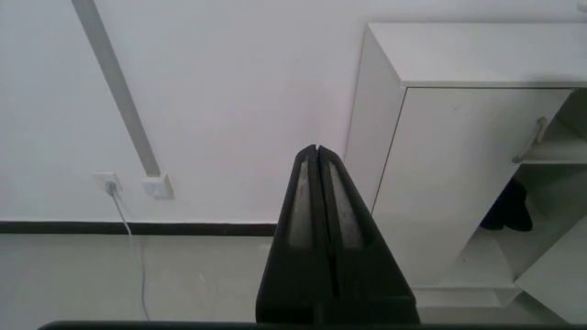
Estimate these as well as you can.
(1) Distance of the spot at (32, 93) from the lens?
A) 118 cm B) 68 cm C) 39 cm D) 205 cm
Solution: B
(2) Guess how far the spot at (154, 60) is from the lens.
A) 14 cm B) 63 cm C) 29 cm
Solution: B
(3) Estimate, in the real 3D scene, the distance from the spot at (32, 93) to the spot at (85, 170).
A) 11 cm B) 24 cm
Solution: B
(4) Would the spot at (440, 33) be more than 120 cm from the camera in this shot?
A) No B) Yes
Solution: A
